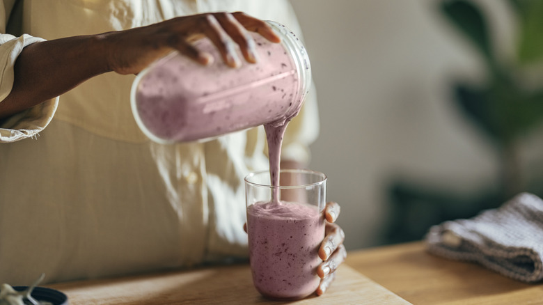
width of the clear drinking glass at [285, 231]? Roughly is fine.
approx. 8 centimeters
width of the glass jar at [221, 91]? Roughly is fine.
approx. 9 centimeters
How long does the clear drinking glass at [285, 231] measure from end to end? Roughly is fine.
approx. 14 centimeters
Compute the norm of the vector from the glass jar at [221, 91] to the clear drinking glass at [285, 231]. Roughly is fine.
approx. 21 centimeters
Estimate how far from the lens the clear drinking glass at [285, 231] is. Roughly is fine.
approx. 82 centimeters
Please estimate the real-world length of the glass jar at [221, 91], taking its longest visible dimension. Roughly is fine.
approx. 16 centimeters
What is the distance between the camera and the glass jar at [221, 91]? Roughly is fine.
approx. 68 centimeters
